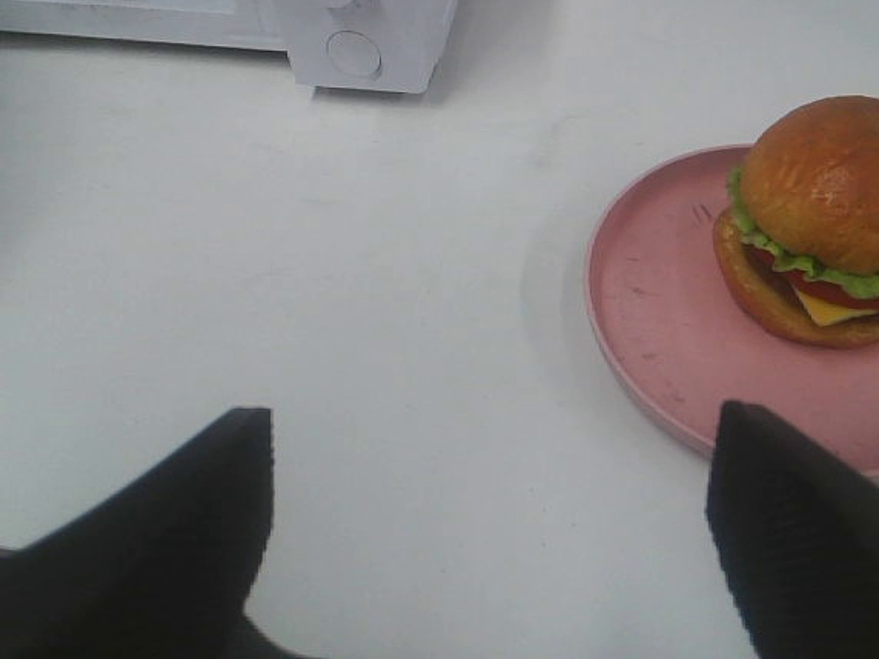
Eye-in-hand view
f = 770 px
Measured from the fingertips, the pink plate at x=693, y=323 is 31.6 centimeters away.
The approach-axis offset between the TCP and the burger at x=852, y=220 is 22.0 centimeters.
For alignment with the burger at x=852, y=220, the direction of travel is right.
